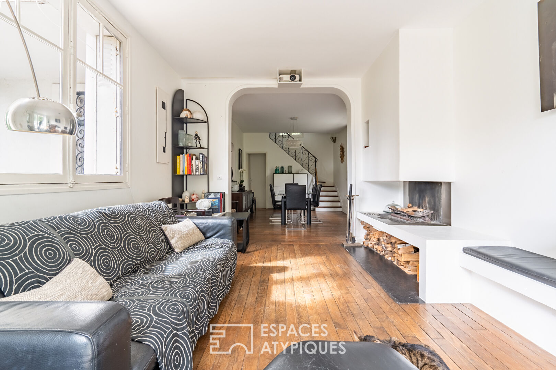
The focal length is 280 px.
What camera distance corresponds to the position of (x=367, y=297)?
2.49 metres

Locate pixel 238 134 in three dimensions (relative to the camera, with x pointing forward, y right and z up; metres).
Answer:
(9.31, -1.34, 1.70)

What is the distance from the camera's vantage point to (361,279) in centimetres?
299

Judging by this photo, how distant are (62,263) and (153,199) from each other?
2.41m

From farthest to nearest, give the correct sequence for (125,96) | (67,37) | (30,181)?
(125,96), (67,37), (30,181)

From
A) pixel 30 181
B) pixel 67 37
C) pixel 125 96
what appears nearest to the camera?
pixel 30 181

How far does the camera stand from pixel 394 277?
9.89ft

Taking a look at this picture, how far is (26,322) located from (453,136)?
3743 mm

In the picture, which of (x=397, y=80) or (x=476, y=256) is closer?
(x=476, y=256)

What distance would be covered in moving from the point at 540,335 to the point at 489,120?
1773 mm

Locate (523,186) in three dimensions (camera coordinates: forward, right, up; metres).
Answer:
(2.15, 1.90, -0.01)

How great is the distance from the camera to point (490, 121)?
2.55 metres

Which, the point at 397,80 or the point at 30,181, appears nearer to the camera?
the point at 30,181

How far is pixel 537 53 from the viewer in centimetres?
203

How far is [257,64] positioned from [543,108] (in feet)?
11.2

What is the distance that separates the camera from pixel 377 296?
2.53m

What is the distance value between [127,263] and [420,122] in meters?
3.26

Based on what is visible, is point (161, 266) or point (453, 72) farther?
point (453, 72)

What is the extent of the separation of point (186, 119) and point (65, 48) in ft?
8.07

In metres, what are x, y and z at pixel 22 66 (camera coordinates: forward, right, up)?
(1.78, -1.64, 0.76)

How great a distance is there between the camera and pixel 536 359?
161 centimetres

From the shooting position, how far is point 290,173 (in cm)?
1023

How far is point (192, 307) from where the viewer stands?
4.98 ft
